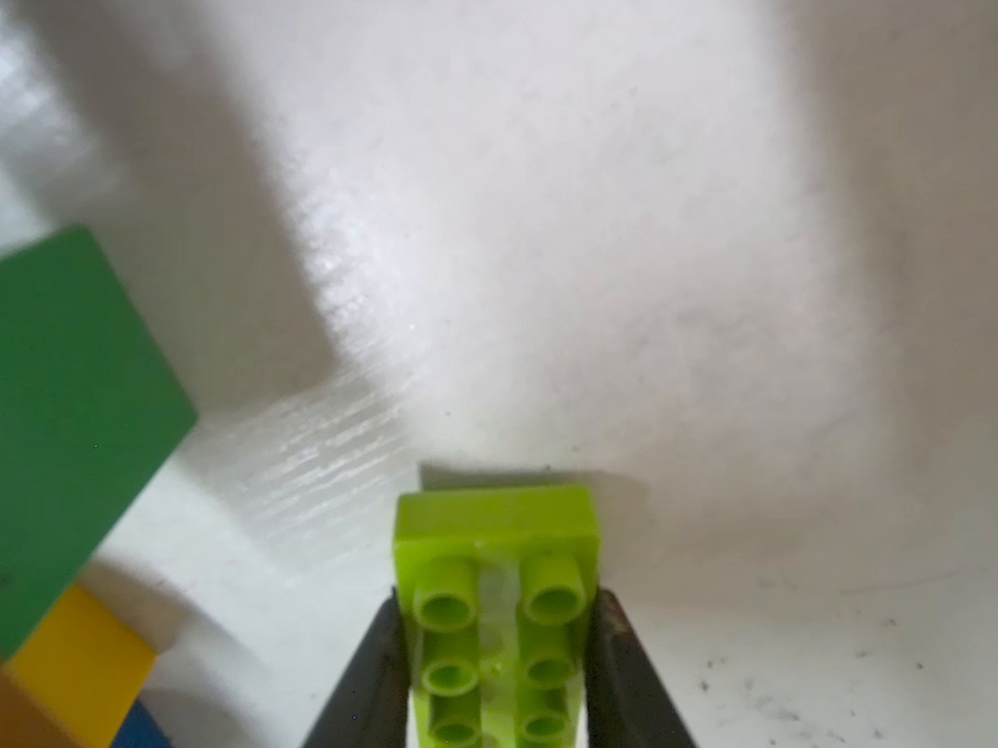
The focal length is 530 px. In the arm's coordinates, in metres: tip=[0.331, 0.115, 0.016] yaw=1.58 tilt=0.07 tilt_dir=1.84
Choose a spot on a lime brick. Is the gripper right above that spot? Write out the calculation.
Lime brick: at (497, 527)
Spot straight below the gripper: (487, 631)
Gap right in the image ≈ 0.001 m
Gap up in the image ≈ 0.023 m
Image right, in the arm's axes = (cos(yaw), sin(yaw)) = (cos(1.58), sin(1.58)) = (-0.009, 1.000)
Image up, in the arm's axes = (-sin(yaw), cos(yaw)) = (-1.000, -0.009)
Move = gap right × image right + gap up × image up = 0.001 × (-0.009, 1.000) + 0.023 × (-1.000, -0.009) = (-0.023, 0.001) m
Target = tip + move = (0.331, 0.115) + (-0.023, 0.001) = (0.308, 0.116) m
Length of the move = √((-0.023)² + 0.001²) = 0.023 m
Lined up (within 0.02 m)? 0.023 ≥ 0.02, so no
